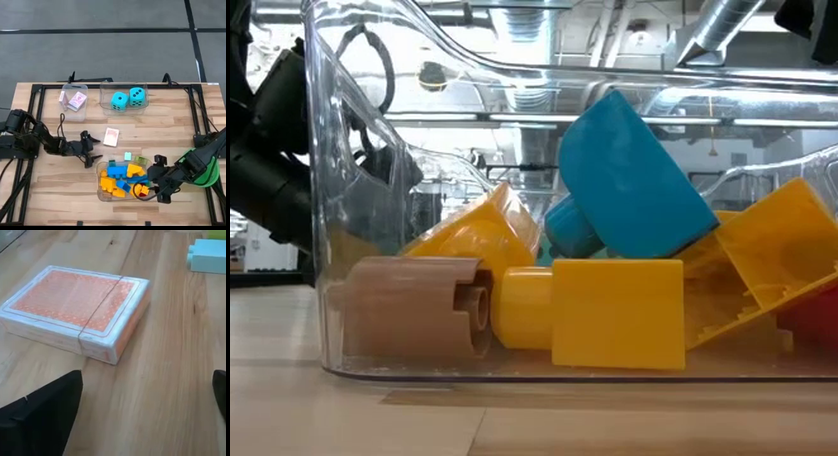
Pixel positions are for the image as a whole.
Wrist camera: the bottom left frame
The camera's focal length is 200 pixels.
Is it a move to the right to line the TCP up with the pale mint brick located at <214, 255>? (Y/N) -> Y
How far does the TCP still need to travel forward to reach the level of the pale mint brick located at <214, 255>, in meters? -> 0.071 m
